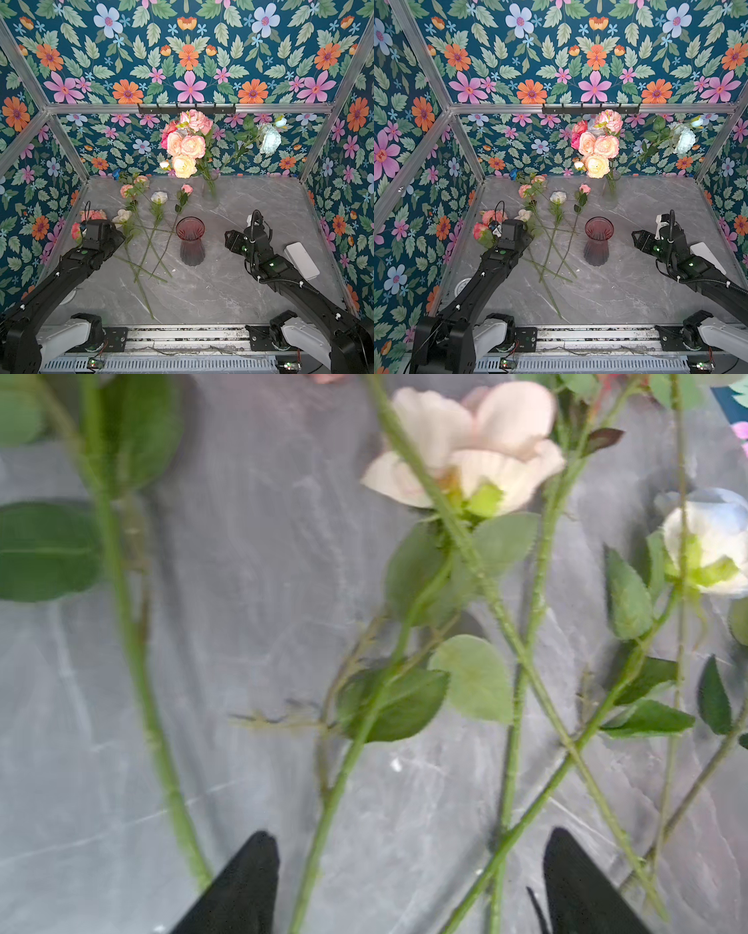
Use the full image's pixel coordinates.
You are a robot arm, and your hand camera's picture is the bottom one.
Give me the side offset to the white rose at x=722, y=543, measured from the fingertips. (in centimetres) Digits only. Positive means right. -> +18.8
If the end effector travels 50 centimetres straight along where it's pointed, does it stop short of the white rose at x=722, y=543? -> No.
